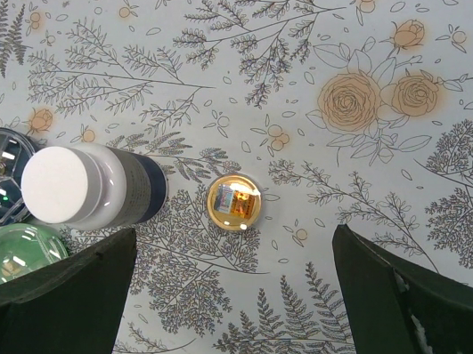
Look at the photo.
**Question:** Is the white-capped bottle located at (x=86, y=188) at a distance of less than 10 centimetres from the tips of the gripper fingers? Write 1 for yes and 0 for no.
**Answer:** 1

